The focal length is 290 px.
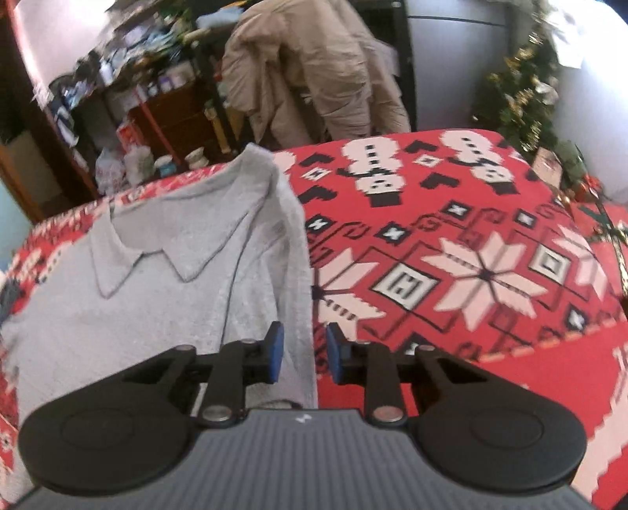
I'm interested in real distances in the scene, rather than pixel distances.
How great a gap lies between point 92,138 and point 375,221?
2376 mm

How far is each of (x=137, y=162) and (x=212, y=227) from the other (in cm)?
171.4

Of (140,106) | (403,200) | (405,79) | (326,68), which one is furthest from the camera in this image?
(140,106)

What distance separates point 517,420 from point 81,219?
23.17 inches

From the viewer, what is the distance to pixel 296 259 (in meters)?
0.21

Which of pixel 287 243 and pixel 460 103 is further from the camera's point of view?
pixel 460 103

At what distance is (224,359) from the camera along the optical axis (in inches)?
3.23

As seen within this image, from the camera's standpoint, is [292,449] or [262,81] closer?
[292,449]

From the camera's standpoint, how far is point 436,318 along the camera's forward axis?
0.561 ft

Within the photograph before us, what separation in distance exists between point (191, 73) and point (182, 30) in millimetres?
275

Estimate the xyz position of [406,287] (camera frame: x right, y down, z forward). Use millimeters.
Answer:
(72, 20, 192)

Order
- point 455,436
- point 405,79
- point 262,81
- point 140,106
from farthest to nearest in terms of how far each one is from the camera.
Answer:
point 140,106
point 405,79
point 262,81
point 455,436

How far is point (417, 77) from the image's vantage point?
3.417 ft

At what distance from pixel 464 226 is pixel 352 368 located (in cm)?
18.4

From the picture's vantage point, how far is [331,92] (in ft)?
2.38

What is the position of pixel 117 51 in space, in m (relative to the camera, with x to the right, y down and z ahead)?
(-1.172, -1.310, 1.204)

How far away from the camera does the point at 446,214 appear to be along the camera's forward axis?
0.23 metres

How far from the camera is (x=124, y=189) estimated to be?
1657 mm

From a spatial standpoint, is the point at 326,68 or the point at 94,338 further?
the point at 326,68

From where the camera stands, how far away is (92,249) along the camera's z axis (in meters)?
0.31

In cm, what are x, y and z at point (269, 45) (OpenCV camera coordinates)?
(-9.8, -63.4, 69.2)

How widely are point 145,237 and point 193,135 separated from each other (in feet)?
4.83

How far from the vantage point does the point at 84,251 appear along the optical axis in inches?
12.69
